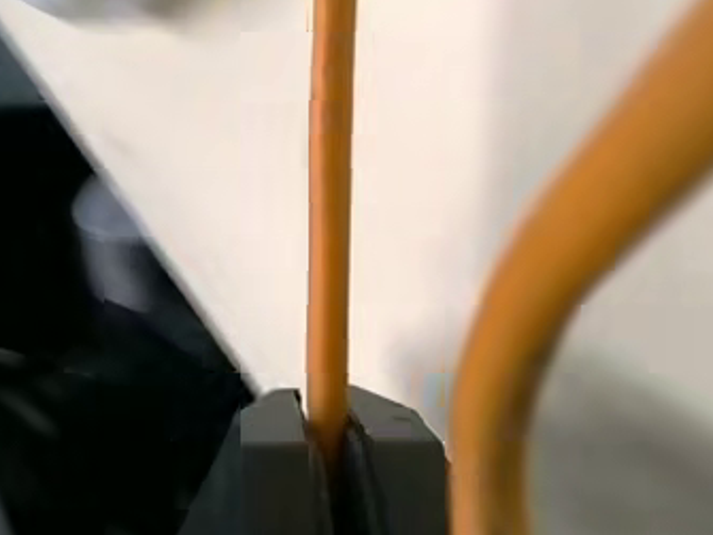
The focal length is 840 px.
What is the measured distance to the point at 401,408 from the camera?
3.27 inches

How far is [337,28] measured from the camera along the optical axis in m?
0.09

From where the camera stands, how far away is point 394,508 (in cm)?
6.8

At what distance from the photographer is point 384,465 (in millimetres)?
72

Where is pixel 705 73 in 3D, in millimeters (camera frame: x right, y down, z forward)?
(21, -11, 55)

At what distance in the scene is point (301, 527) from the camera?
6.6 cm

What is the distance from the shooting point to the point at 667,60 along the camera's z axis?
0.193ft

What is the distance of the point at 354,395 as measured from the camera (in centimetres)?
8.5

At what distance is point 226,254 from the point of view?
139 mm

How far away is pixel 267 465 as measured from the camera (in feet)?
0.24
